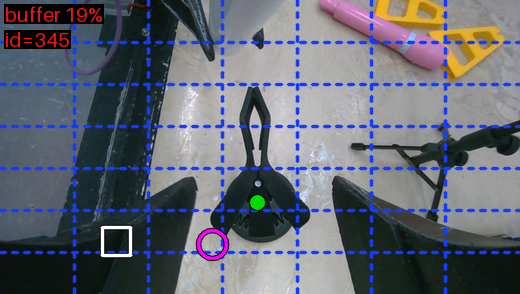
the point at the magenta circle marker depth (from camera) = 389mm.
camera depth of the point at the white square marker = 70mm.
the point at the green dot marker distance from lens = 139mm.
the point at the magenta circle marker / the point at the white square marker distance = 341mm.
